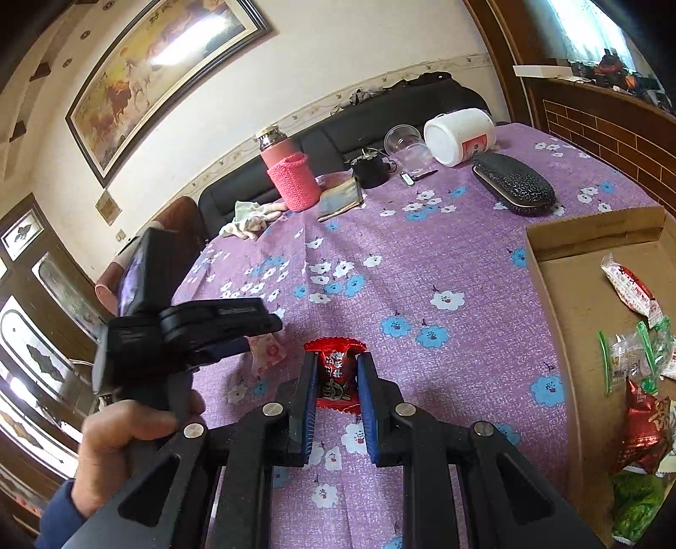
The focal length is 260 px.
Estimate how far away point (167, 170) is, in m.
1.508
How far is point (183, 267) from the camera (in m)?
1.422
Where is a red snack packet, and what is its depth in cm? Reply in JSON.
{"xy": [339, 353], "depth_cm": 11.9}
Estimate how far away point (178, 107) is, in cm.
120.3
